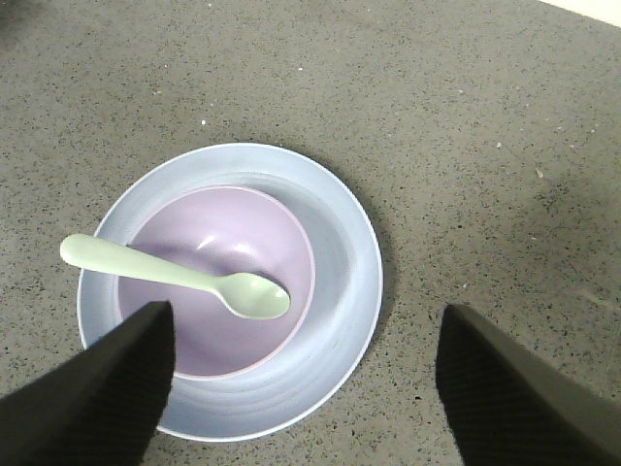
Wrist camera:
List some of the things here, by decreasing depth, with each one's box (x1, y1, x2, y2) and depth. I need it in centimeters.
light purple bowl: [117, 185, 315, 380], 37.4 cm
light blue plate: [78, 144, 382, 442], 35.2 cm
light green spoon: [60, 234, 290, 319], 34.8 cm

